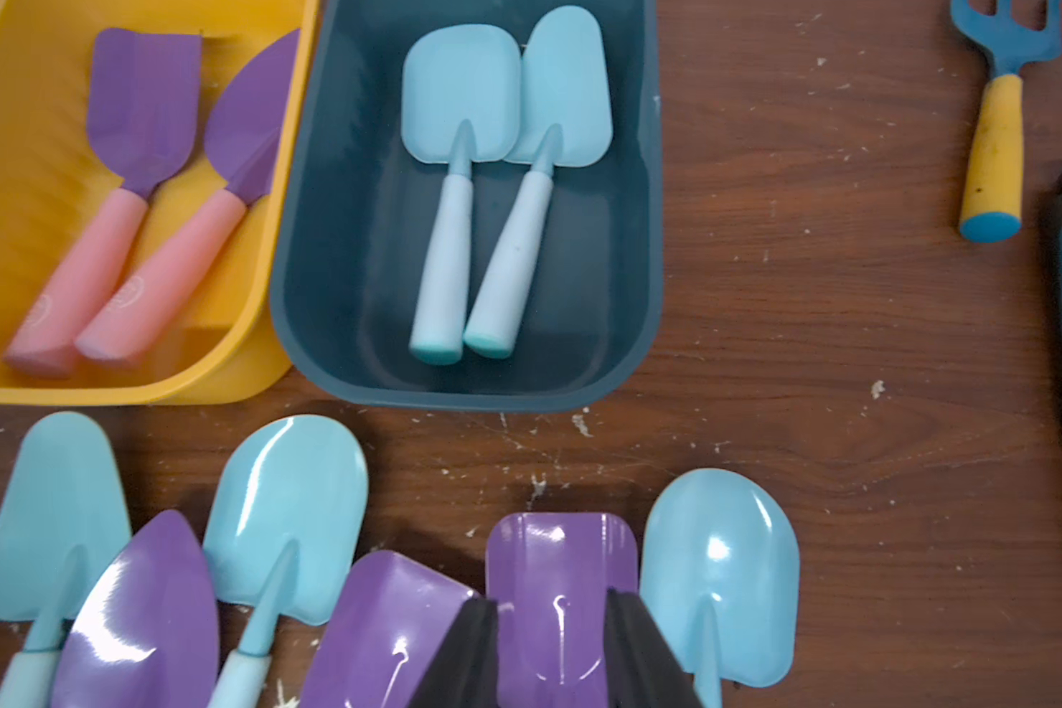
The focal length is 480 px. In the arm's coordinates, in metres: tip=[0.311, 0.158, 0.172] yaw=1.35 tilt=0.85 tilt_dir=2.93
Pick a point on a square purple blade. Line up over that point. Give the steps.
Square purple blade: at (557, 566)
Going straight down, the gripper lands at: (543, 589)
Gap right in the image ≈ 0.006 m
Gap up in the image ≈ 0.009 m
Image right, in the arm's axes = (cos(yaw), sin(yaw)) = (cos(1.35), sin(1.35)) = (0.219, 0.976)
Image up, in the arm's axes = (-sin(yaw), cos(yaw)) = (-0.976, 0.219)
Move = gap right × image right + gap up × image up = 0.006 × (0.219, 0.976) + 0.009 × (-0.976, 0.219) = (-0.007, 0.008) m
Goal = tip + move = (0.311, 0.158) + (-0.007, 0.008) = (0.304, 0.166) m
Distance to move = √((-0.007)² + 0.008²) = 0.011 m
Lined up before moving (within 0.02 m)? 0.011 < 0.02, so yes
